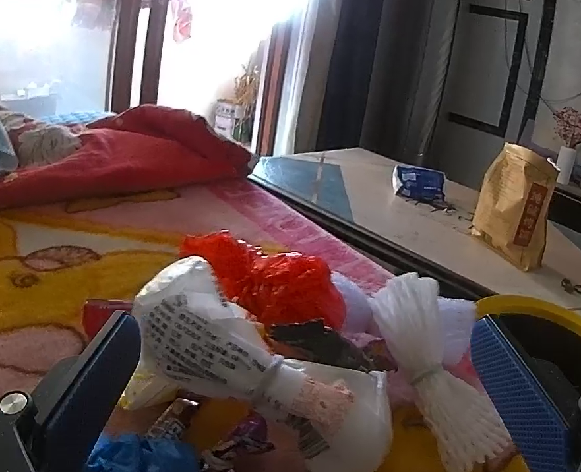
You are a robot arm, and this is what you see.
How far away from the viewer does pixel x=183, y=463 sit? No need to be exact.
Estimated at 16cm.
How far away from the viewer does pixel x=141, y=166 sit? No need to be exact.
Estimated at 53cm.
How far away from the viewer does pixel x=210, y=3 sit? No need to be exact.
Estimated at 223cm.
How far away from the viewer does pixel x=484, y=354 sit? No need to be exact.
Estimated at 10cm.
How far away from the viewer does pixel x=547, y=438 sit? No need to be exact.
Estimated at 6cm.
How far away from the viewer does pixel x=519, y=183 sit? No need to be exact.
Estimated at 78cm.
